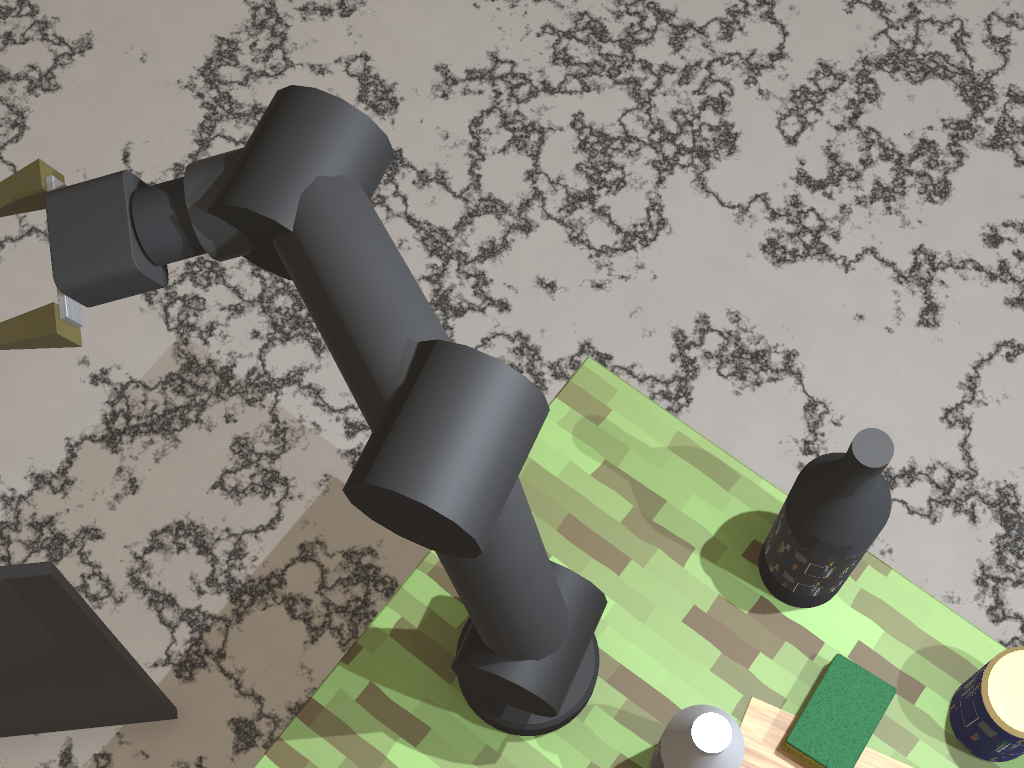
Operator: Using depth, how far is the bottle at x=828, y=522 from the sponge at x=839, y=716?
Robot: 0.7 ft
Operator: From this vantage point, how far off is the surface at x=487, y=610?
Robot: 3.9 ft
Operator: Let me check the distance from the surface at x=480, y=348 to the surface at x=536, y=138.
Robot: 1.2 ft
